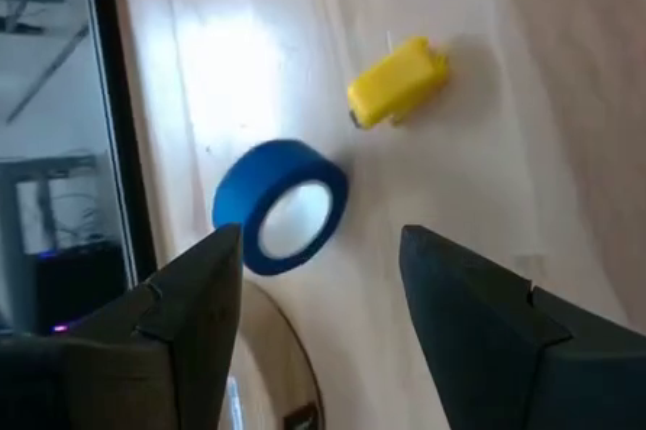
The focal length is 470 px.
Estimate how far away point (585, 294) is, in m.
0.15
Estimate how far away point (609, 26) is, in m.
0.14
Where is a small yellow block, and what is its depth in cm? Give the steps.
Pixel: (397, 83)
Edges: (377, 61), (415, 107)
Size in the image = sqrt((415 - 377)^2 + (107 - 61)^2) = 60 px
Physical size ≈ 2.4 cm
Depth = focal length * physical size / size in the image = 470 * 2.4 / 60 = 18.8 cm
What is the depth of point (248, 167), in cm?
20.4
